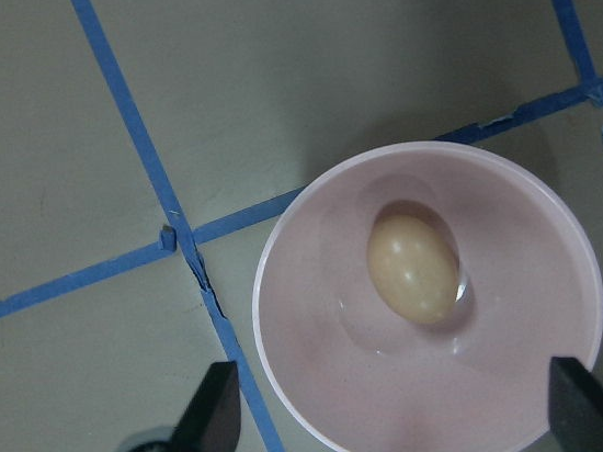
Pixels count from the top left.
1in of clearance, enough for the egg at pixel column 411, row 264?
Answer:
no
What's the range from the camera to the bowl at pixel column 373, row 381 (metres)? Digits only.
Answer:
0.266
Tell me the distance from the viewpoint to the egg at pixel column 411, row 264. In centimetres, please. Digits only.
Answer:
24.7
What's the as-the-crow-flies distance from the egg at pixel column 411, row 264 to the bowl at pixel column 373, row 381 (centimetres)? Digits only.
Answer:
6.9
